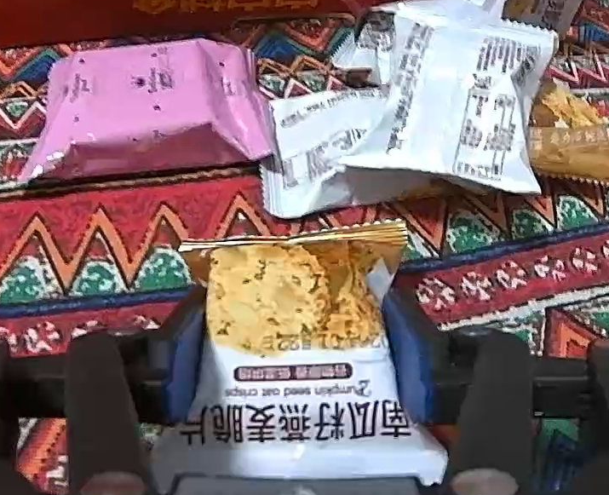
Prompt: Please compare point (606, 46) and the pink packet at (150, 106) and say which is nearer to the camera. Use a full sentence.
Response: Of point (606, 46) and the pink packet at (150, 106), the one in front from the camera's view is the pink packet at (150, 106).

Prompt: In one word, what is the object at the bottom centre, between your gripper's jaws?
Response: Packet

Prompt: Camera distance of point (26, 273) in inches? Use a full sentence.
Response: Point (26, 273) lies at roughly 7.3 inches from the camera.

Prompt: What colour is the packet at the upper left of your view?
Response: The packet at the upper left is pink.

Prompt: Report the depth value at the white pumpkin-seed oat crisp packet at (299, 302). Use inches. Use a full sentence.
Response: The distance between the lens and the white pumpkin-seed oat crisp packet at (299, 302) is 5.5 inches.

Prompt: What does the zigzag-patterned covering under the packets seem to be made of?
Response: It seems to be made of fabric.

